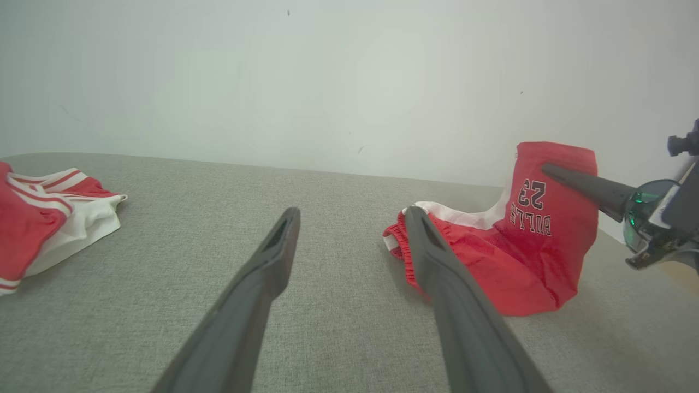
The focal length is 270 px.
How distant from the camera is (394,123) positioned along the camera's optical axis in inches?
24.80

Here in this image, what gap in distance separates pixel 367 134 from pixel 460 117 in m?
0.239

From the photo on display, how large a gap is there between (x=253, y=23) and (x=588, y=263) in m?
0.690

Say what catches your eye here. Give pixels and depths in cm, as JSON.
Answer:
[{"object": "raised cloth", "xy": [546, 239], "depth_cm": 29.0}]

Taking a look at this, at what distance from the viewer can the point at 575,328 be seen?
10.79 inches

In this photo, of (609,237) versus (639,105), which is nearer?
(609,237)

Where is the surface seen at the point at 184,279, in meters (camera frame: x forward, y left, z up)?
(0.225, 0.145, -0.060)

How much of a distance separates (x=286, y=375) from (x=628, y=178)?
1.245 meters

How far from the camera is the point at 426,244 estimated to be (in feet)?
0.281

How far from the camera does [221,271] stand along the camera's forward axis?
24.0 centimetres

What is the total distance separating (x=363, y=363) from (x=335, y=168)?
0.510 metres

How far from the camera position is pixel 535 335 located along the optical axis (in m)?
0.257

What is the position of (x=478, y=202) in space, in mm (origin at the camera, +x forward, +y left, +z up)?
(489, -233, 13)

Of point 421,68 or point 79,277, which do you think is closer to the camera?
point 79,277

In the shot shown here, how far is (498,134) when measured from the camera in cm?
70.3

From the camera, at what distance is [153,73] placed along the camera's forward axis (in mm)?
485

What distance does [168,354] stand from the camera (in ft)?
0.584

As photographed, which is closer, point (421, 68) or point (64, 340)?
point (64, 340)
